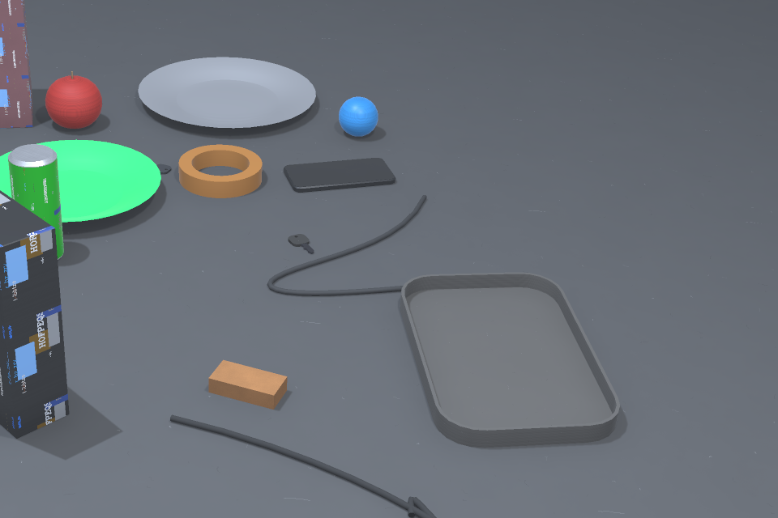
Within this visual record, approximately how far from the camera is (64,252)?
1486 millimetres

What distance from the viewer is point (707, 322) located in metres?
1.45

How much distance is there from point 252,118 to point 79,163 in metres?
0.28

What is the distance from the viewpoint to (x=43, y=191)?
140.7cm

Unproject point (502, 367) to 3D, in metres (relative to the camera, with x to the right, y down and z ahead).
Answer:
(0.121, 0.116, 1.341)

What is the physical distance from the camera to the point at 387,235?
156.6 centimetres

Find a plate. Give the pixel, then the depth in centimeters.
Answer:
(96, 178), 164.1 centimeters

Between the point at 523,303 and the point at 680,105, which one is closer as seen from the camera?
the point at 523,303

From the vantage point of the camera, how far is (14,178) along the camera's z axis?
140.0cm

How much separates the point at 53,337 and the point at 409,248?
0.52m

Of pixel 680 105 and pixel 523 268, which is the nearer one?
pixel 523 268

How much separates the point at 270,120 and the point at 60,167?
1.028 ft

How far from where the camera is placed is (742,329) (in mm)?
1445

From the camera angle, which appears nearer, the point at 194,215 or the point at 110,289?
the point at 110,289

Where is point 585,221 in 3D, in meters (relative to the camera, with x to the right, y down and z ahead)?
(0.257, -0.049, 1.642)

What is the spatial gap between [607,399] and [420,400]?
194mm

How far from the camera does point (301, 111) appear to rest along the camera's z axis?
1.83 m

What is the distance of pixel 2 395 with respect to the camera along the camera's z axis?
1180 mm

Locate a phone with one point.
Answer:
(339,175)
